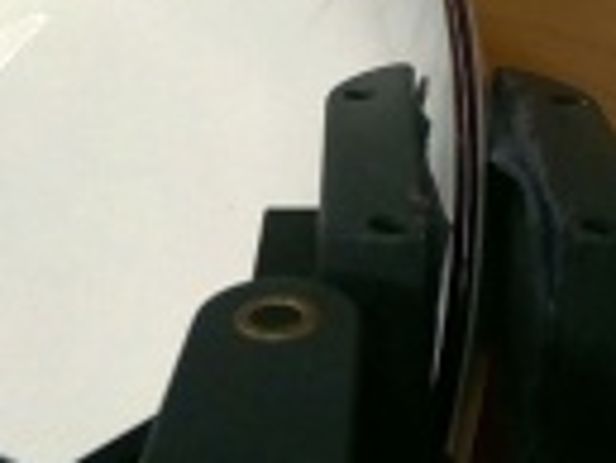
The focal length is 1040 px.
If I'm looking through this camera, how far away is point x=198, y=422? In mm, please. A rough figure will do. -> Around 64 millimeters.
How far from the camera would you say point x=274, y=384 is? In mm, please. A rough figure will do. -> Around 66 millimeters.
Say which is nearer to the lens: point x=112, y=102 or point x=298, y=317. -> Point x=298, y=317.
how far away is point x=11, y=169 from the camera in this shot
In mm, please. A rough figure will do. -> Around 183 millimeters.
